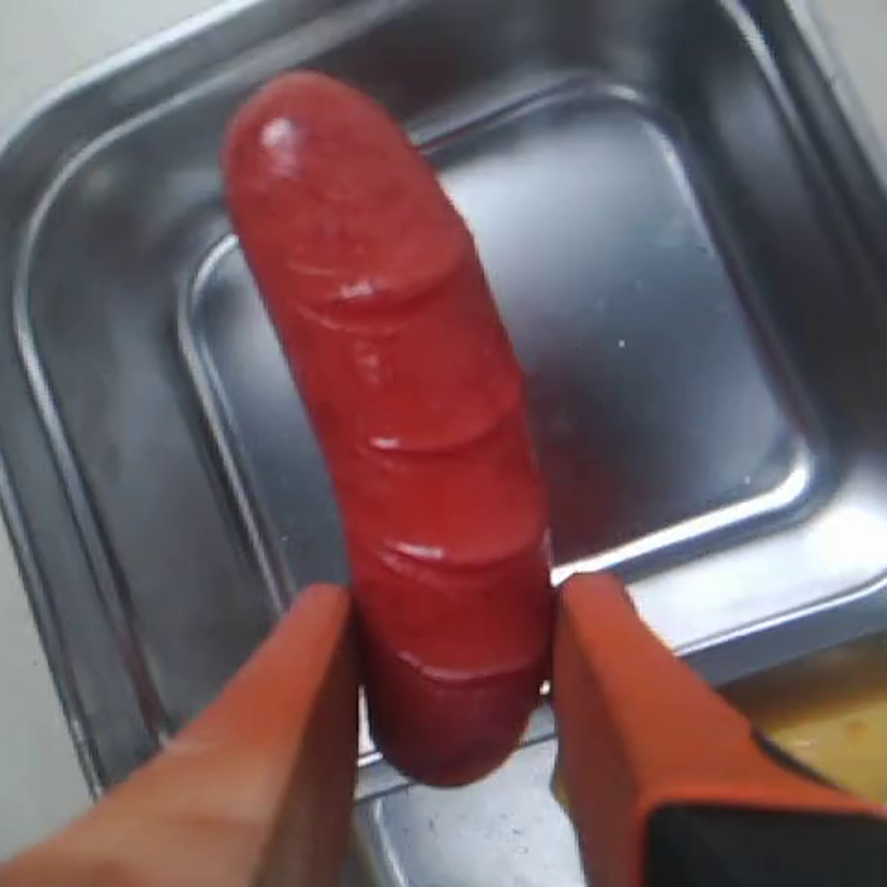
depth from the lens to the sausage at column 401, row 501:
10.3 centimetres
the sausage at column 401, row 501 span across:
2.5 centimetres
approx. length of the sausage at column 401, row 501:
8.5 centimetres
